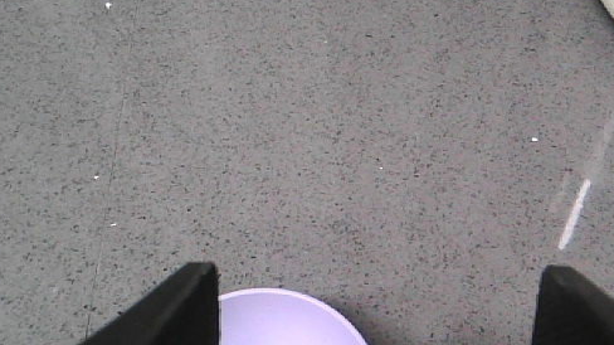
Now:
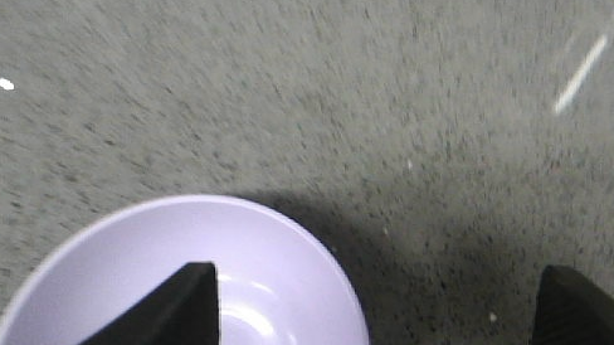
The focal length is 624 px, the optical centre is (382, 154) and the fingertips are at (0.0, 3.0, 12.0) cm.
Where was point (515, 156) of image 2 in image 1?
[498, 263]
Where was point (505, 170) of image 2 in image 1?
[490, 274]
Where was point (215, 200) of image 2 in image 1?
[271, 290]
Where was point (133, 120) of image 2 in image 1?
[207, 246]
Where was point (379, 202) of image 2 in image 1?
[393, 302]
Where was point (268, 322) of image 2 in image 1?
out of view
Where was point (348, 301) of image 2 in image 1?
out of view
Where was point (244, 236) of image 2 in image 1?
[291, 319]
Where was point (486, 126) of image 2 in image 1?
[474, 241]
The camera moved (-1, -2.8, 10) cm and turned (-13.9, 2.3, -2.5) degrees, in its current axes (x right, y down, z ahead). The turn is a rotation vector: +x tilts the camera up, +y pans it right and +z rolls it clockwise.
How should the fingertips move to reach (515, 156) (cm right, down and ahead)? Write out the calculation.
Same point in image 1: (498, 263)
Lens distortion: small
With the camera's turn undone = (498, 263) rotated by (13.9, -2.3, 2.5) degrees = (469, 115)
Parallax in x = 469 - 515 = -46 px
Pixels from centre = 469 - 382 = 87 px
Depth = (focal length * move right - pixels from centre * move ahead) / parallax = (624 * (-1) - 87 * 10) / (-46) = (-624 - 870) / (-46) = -1494 / (-46) = 32.5 cm
Right of the camera = (x - centre x) * depth / focal length = (515 - 382) * 32.5 / 624 = 6.9 cm
Down from the camera = (y - centre y) * depth / focal length = (156 - 154) * 32.5 / 624 = 0.1 cm
From the fingertips = (right, down, depth) - fingertips = (6.9, 0.1, 32.5) - (0.0, 3.0, 12.0) = (6.9, -2.9, 20.5) cm
Would the fingertips close on that exact spot? no
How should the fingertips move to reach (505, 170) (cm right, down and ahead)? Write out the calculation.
Same point in image 1: (490, 274)
Lens distortion: small
With the camera's turn undone = (490, 274) rotated by (13.9, -2.3, 2.5) degrees = (461, 125)
Parallax in y = 125 - 170 = -45 px
Pixels from centre = 125 - 154 = -29 px
Depth = (focal length * move down - pixels from centre * move ahead) / parallax = (624 * (-2.8) - (-29) * 10) / (-45) = (-1747.2 - (-290)) / (-45) = -1457.2 / (-45) = 32.4 cm
Right of the camera = (x - centre x) * depth / focal length = (505 - 382) * 32.4 / 624 = 6.4 cm
Down from the camera = (y - centre y) * depth / focal length = (170 - 154) * 32.4 / 624 = 0.8 cm
From the fingertips = (right, down, depth) - fingertips = (6.4, 0.8, 32.4) - (0.0, 3.0, 12.0) = (6.4, -2.2, 20.4) cm
Would the fingertips close on that exact spot? no
